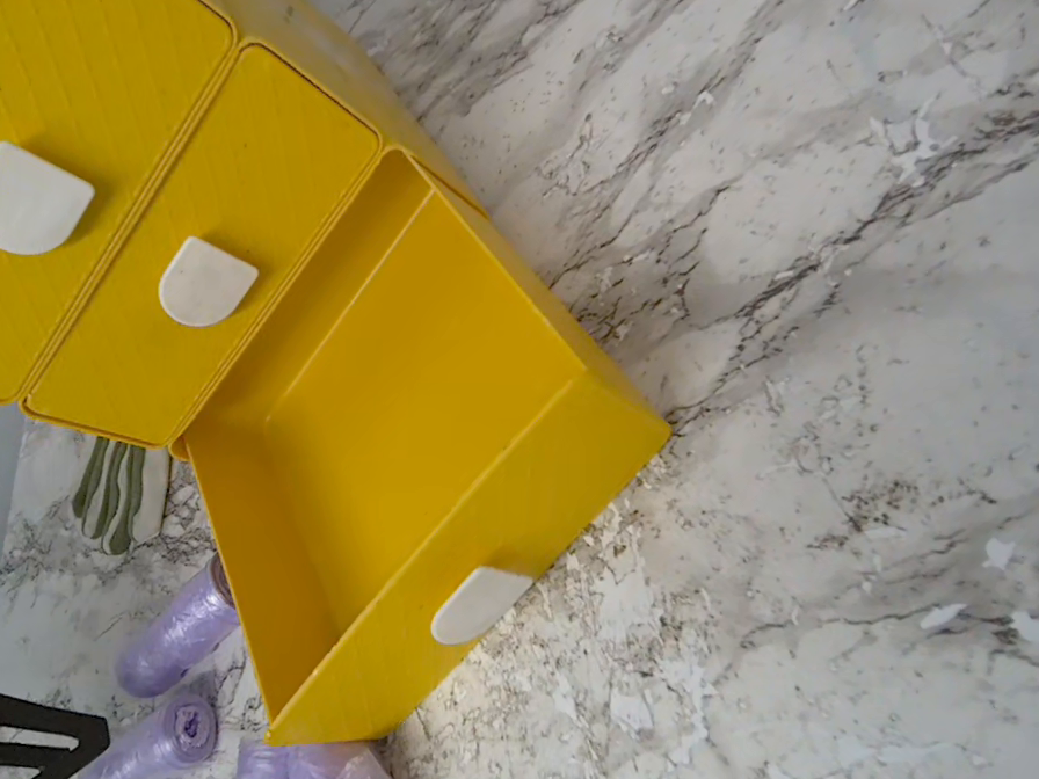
Q: How wide do my fingers need to spread to hold the yellow plastic drawer @ (263, 176)?
A: about 68 mm
Q: What length does the yellow plastic drawer @ (263, 176) have?
A: about 181 mm
Q: distance camera the stored lilac roll @ (194, 625)
A: about 422 mm
Q: What's the camera depth reading for the yellow plastic drawer @ (263, 176)?
A: about 318 mm
Q: Can you measure the stored lilac roll @ (194, 625) to the yellow plastic drawer @ (263, 176)?
A: about 232 mm
